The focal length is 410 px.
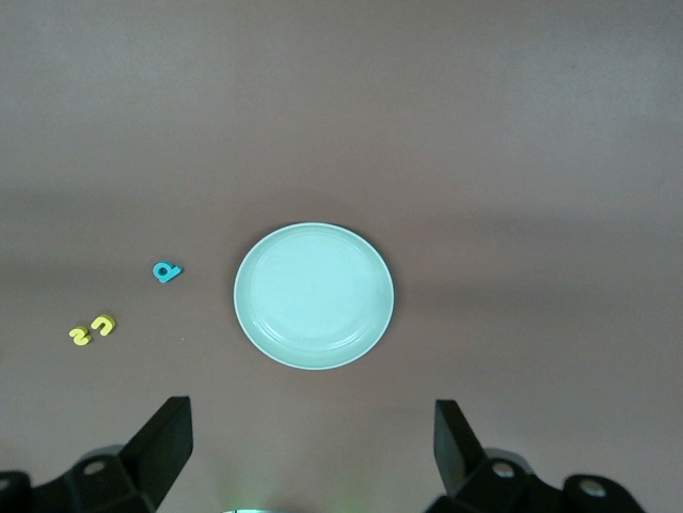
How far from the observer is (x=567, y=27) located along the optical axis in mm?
446

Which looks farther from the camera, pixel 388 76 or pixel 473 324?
pixel 473 324

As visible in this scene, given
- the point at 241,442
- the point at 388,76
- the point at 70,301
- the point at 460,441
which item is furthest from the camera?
the point at 241,442

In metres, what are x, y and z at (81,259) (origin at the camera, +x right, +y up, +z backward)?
(-0.333, -0.001, -0.519)

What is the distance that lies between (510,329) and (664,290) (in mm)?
206

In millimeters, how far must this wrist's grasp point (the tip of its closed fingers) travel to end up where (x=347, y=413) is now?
462

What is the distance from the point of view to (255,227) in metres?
0.509

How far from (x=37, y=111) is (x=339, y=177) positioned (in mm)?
351

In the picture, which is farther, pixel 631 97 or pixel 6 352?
pixel 6 352

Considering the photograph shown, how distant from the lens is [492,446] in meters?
0.612

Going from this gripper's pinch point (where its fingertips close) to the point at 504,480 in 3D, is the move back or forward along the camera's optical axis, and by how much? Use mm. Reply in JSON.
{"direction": "back", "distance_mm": 64}

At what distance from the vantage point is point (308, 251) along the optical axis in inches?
20.31

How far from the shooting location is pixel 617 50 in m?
0.454

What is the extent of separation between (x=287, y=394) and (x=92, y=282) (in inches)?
11.78

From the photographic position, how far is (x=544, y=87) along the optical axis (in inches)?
18.25

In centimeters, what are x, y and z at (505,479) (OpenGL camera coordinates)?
(3.9, -5.4, -10.0)

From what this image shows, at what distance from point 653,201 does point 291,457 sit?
1.977ft

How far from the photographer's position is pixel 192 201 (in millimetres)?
499

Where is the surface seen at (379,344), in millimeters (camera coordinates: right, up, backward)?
(48, -117, -561)

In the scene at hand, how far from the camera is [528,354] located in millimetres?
565

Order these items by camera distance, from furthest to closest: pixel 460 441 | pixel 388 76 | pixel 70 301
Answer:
1. pixel 70 301
2. pixel 388 76
3. pixel 460 441

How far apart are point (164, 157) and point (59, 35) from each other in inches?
6.34

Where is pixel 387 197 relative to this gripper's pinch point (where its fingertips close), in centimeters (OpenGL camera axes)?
(6.4, 13.3, -33.6)

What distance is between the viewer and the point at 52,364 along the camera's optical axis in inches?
22.26

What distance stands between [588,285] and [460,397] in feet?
0.750

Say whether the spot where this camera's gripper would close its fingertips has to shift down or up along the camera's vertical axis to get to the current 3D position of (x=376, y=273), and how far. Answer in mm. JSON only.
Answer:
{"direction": "up", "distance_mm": 41}

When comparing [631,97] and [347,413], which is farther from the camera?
[347,413]
